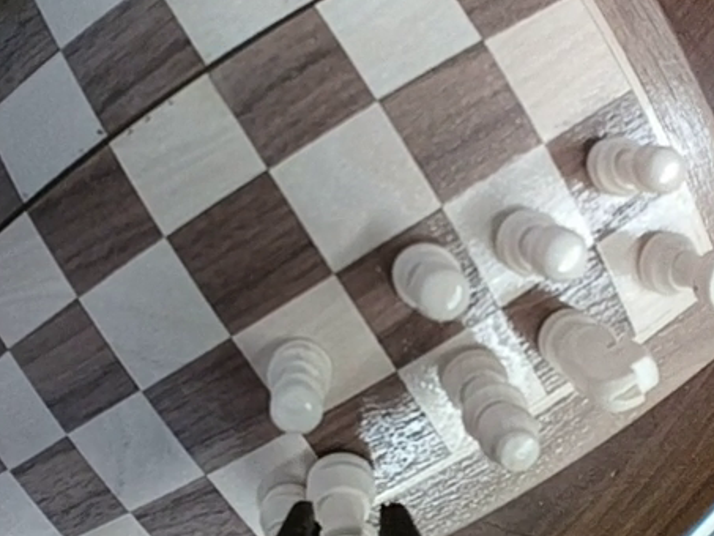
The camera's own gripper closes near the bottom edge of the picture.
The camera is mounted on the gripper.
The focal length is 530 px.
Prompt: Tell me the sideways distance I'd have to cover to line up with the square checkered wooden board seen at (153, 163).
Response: left by 0.049 m

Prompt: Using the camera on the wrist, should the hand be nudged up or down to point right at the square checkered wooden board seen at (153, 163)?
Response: up

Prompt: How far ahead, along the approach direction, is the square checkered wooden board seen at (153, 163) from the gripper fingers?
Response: ~0.058 m

